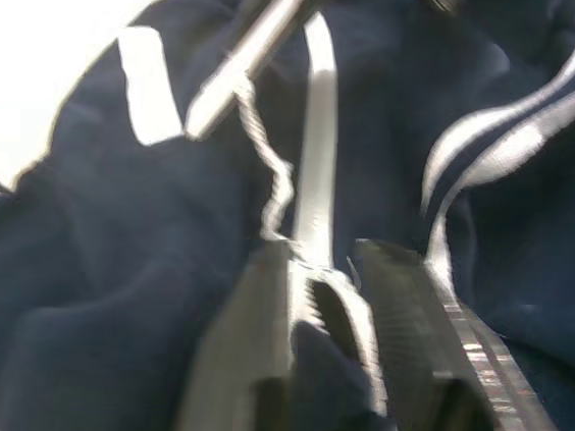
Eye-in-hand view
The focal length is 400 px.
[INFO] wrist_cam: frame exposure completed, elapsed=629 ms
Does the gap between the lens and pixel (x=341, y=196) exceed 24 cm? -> no
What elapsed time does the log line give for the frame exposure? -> The log line gives an elapsed time of 629 ms.
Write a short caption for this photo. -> Gripper over dark fabric with pale trim
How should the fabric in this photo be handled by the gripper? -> Grip it gently and pull slowly so that the cloth and cord don't snag or tear.
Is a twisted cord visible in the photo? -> Yes, a pale twisted cord is visible.
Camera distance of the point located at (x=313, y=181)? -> 13.4 cm
